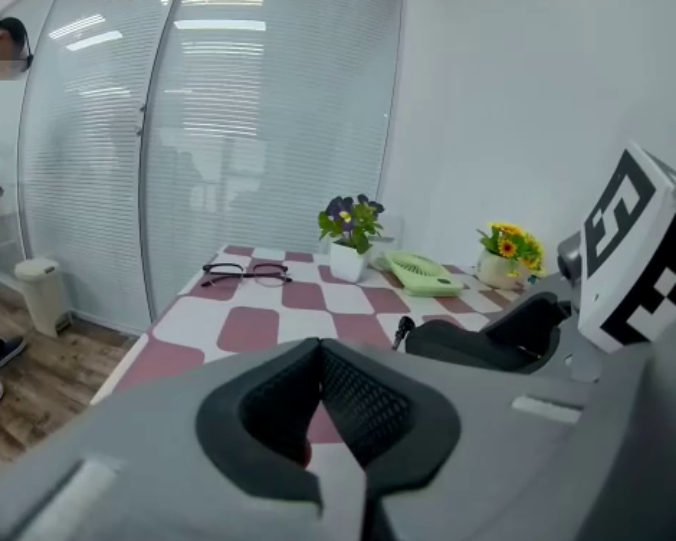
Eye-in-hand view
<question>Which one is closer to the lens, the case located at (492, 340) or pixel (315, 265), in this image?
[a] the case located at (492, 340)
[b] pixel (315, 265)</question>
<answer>a</answer>
